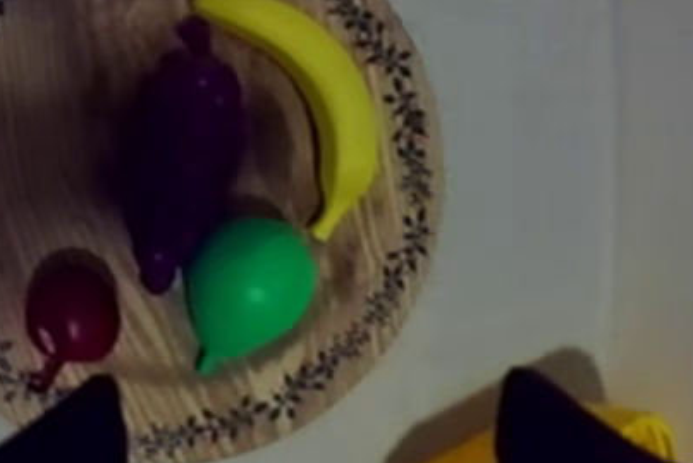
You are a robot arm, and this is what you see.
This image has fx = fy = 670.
### If the small red fruit at column 74, row 308 stays put and the pear is nudged so they touch, which way is the pear nudged, left or right, as the camera sees it?
Left

### If this photo were rotated 90 degrees counterclockwise, would the small red fruit at column 74, row 308 be below or above the banana?
Below

